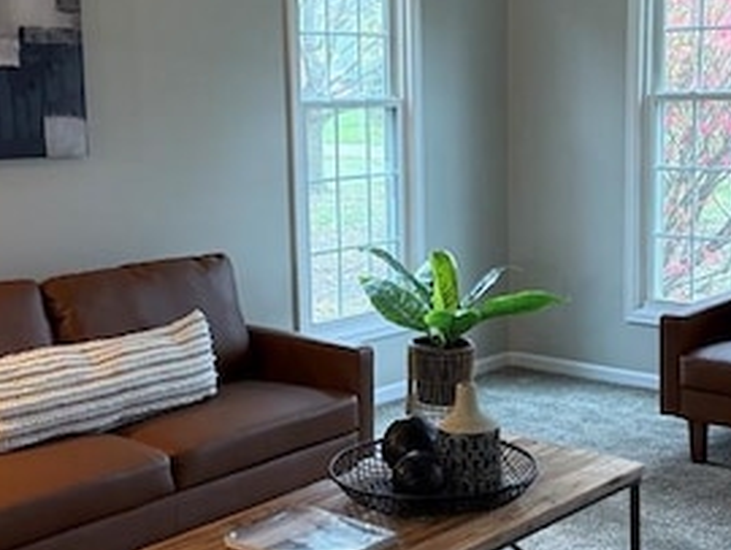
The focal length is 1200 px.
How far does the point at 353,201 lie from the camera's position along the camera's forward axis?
531 centimetres

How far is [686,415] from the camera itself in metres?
4.52

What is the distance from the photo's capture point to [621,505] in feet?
13.4

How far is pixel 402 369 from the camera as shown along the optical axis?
5.51m

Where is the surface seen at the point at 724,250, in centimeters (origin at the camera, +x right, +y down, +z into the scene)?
(161, -11, 539)

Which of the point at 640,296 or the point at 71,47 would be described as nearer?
the point at 71,47

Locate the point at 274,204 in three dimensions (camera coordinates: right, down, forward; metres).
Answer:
(-0.37, -0.29, 4.87)

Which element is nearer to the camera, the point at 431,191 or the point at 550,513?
the point at 550,513

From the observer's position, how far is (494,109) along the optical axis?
232 inches

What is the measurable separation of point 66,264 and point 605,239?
2.66 meters

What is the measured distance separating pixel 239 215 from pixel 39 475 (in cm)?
180

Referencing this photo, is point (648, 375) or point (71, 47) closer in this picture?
point (71, 47)

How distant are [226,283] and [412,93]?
1.58 metres

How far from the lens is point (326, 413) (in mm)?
3840

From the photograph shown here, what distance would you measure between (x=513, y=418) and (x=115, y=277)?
1.94m

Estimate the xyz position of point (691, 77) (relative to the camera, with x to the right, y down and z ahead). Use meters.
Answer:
(1.47, -0.89, 5.37)

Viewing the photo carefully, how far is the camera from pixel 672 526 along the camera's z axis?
389cm

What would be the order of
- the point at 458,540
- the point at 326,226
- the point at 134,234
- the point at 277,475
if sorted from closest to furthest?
1. the point at 458,540
2. the point at 277,475
3. the point at 134,234
4. the point at 326,226

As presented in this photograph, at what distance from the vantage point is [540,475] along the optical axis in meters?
2.99

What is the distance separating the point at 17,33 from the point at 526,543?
2307mm

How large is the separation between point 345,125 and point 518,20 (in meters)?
1.22

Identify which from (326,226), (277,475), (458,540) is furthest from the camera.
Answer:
(326,226)

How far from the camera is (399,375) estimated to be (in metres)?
5.49
